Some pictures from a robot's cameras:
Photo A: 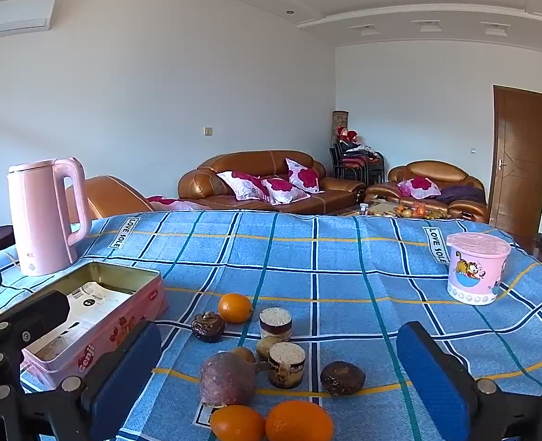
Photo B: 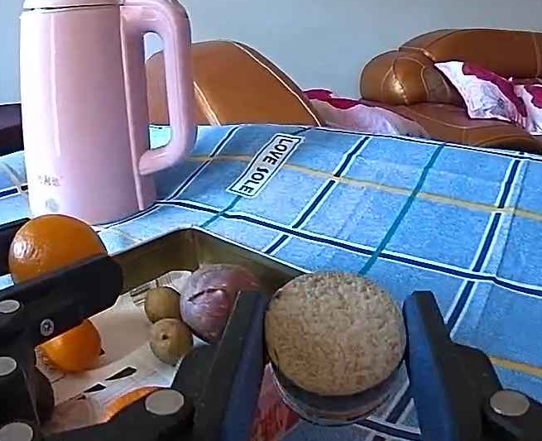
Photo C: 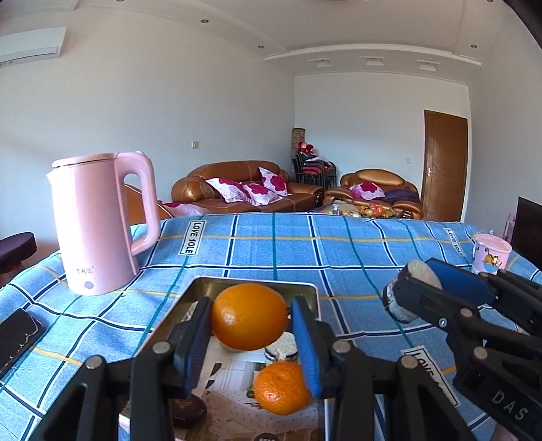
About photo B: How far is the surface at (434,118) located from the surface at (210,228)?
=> 1.83 metres
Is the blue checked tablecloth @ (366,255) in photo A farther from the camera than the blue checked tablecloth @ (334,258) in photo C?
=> yes
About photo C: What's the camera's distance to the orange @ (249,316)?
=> 0.10 metres
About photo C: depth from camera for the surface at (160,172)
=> 2.31 metres
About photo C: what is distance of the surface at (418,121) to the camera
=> 3.29 metres
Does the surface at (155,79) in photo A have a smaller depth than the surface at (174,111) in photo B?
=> no
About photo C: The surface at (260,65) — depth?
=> 3.41 metres
